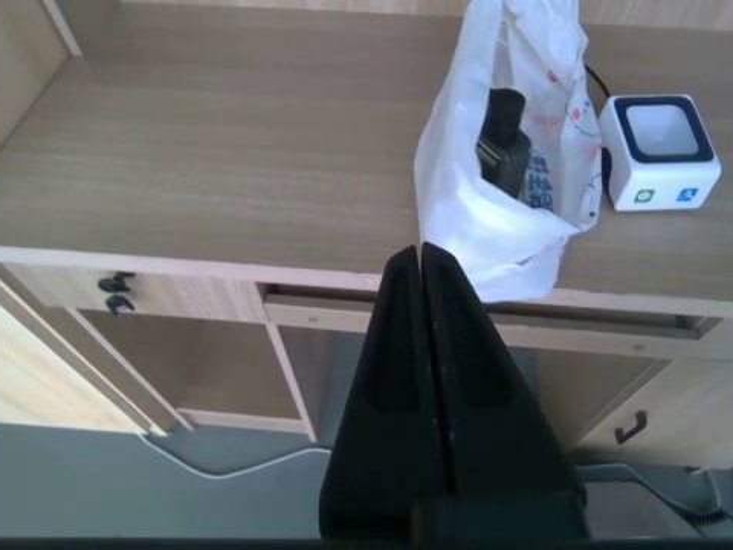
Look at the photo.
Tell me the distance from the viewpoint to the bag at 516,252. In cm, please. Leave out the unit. 42.8
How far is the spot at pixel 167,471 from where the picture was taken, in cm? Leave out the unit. 109.1
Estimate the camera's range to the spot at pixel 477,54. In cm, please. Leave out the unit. 45.4
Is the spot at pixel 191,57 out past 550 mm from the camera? Yes
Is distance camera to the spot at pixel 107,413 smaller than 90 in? Yes
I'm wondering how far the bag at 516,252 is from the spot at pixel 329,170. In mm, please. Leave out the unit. 242
